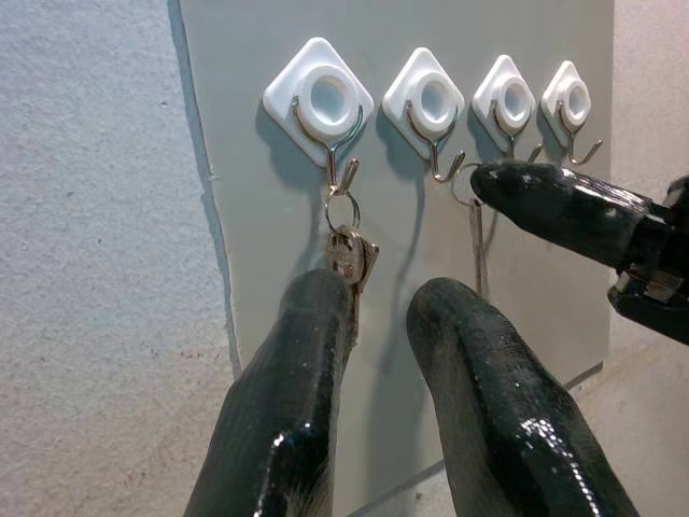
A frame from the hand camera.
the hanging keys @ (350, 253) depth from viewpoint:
19 centimeters
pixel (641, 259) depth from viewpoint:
17 centimeters
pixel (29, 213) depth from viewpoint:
14 centimeters
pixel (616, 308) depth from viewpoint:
18 centimeters
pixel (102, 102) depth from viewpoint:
14 centimeters
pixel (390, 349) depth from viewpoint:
22 centimeters
